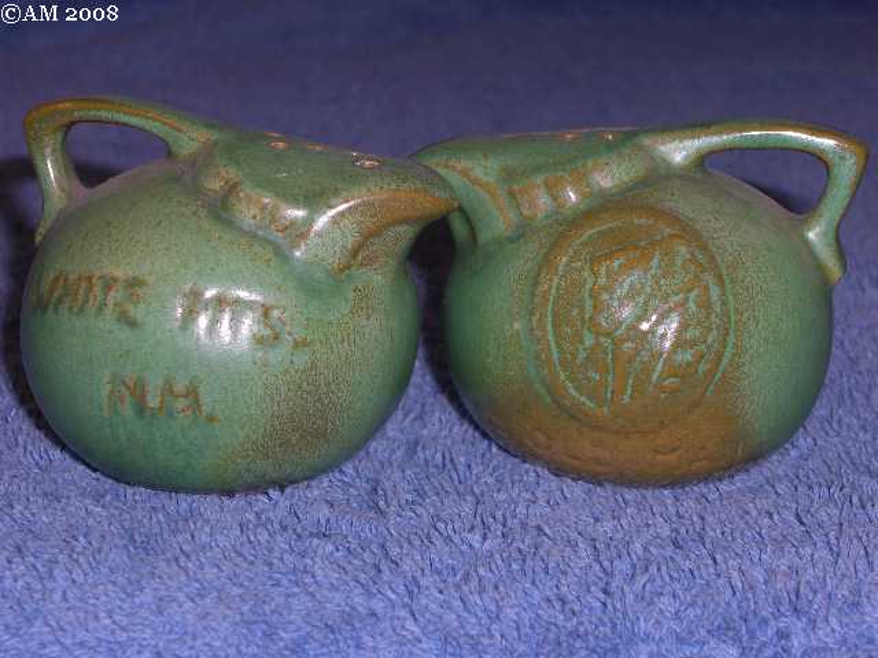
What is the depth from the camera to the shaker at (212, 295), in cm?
35.2
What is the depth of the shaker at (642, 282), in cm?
36.0
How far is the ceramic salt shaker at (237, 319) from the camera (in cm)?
35.2
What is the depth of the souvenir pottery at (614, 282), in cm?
36.0
